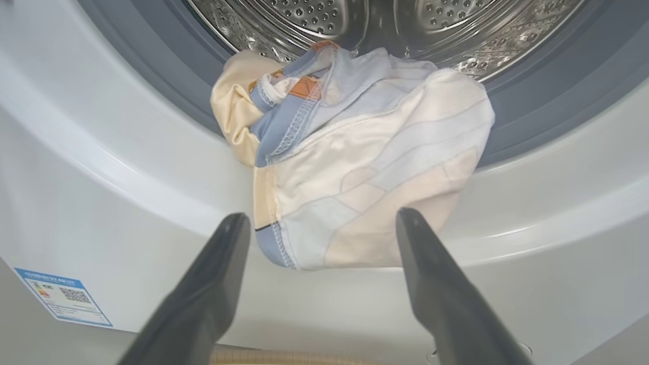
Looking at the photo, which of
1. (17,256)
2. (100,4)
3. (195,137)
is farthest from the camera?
(17,256)

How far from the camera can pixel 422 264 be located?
3.28 inches

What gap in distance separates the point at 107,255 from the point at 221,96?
0.185 metres

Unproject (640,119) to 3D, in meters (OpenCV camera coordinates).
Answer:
(0.185, -0.036, 0.206)

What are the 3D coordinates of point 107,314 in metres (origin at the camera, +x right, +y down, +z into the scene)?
(-0.221, 0.134, 0.384)

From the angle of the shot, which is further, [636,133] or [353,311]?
[353,311]

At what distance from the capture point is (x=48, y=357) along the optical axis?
425 millimetres

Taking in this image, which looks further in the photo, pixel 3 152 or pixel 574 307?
pixel 574 307

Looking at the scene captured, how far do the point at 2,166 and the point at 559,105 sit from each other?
14.15 inches

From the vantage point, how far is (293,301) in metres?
0.349

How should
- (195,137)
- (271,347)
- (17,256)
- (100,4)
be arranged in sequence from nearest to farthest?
(100,4), (195,137), (17,256), (271,347)

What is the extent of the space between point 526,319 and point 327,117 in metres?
0.268

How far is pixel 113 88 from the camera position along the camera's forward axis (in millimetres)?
221

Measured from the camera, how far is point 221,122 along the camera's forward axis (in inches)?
8.68

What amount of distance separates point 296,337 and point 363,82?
0.282 metres

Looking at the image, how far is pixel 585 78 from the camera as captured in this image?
194 mm

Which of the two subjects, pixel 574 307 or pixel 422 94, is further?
pixel 574 307

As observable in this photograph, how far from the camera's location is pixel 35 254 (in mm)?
319

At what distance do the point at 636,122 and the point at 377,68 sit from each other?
16.3cm

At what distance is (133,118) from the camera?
23.5cm

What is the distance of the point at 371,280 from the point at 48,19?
0.281 metres

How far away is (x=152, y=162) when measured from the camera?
257 millimetres

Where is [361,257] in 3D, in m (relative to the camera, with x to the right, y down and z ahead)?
(0.021, 0.043, 0.214)
